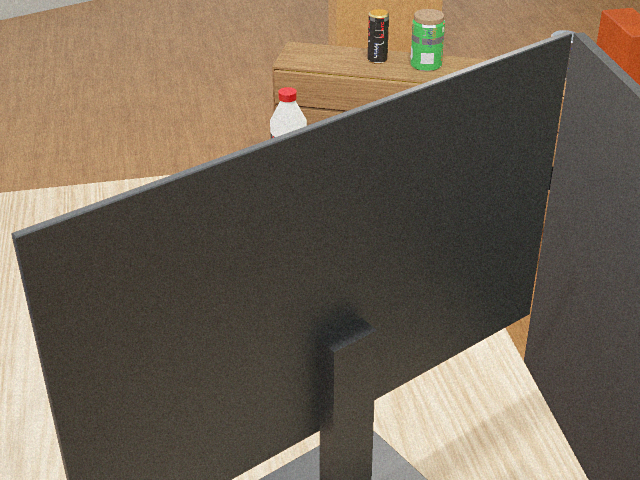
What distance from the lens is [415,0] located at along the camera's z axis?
125.26 inches

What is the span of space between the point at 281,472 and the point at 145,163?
83.87 inches

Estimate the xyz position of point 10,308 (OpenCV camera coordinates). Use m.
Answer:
(-0.461, 0.102, 1.467)

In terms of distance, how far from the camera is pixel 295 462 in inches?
47.41

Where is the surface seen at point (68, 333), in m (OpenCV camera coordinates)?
(-0.200, 0.074, 0.784)

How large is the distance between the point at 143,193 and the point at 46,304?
0.113m

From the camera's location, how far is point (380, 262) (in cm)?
98.8

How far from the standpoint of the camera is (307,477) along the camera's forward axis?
1185 mm

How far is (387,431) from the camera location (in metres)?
1.259

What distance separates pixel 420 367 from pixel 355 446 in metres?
0.123

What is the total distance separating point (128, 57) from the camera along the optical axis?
3854mm

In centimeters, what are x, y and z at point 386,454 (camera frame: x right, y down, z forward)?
(8.2, 26.5, 121.4)

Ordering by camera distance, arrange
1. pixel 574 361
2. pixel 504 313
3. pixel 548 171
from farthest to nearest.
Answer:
pixel 574 361 → pixel 504 313 → pixel 548 171

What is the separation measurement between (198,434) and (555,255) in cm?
121.9

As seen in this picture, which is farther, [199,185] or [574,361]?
[574,361]

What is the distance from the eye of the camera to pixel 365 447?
1.080m

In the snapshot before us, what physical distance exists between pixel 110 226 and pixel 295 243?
196 mm

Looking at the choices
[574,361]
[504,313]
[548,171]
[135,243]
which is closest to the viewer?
[135,243]

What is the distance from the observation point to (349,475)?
1087 millimetres

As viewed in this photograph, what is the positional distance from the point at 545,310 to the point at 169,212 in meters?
1.433

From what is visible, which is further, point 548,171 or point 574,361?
point 574,361

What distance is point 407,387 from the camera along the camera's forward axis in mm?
1325
